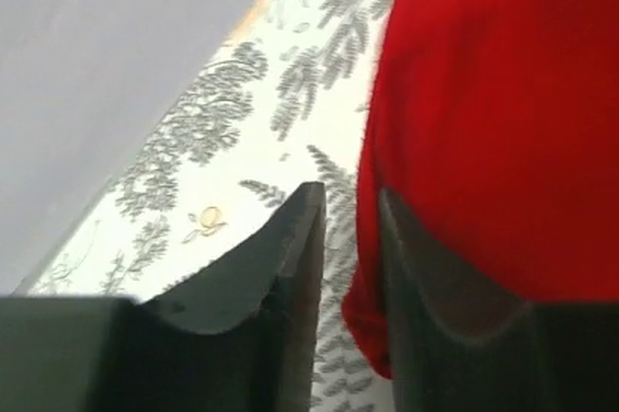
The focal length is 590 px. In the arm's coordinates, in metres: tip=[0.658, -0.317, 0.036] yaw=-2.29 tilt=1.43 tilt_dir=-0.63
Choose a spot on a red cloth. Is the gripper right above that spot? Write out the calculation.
Red cloth: at (609, 115)
Where the gripper would land: (369, 208)
Offset right in the image: about 0.063 m
Offset up in the image: about 0.007 m
Image right, in the arm's axes = (cos(yaw), sin(yaw)) = (cos(-2.29), sin(-2.29)) = (-0.659, -0.752)
Image up, in the arm's axes = (-sin(yaw), cos(yaw)) = (0.752, -0.659)
Move = offset right * image right + offset up * image up = 0.063 * (-0.659, -0.752) + 0.007 * (0.752, -0.659) = (-0.036, -0.052) m
Goal = tip + move = (0.658, -0.317) + (-0.036, -0.052) = (0.622, -0.369) m
Distance to move = sqrt((-0.036)^2 + (-0.052)^2) = 0.063 m
Lined up (within 0.02 m)? 0.063 >= 0.02, so no
